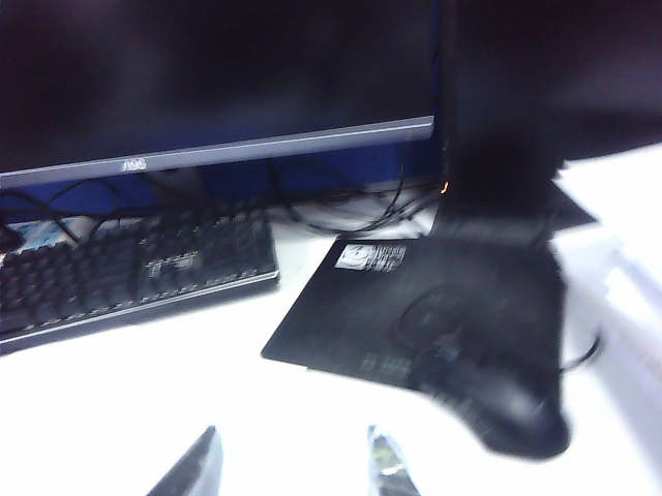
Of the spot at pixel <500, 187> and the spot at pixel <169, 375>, the spot at pixel <500, 187> is higher.
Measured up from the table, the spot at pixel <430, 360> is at 0.018 metres.
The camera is 0.312 metres above the table.
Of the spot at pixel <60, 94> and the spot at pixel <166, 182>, the spot at pixel <60, 94> is higher.
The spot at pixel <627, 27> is 0.211 metres above the table.
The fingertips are 0.229 metres off the table.
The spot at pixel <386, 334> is 0.000 metres above the table.
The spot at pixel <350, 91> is 0.176 metres above the table.
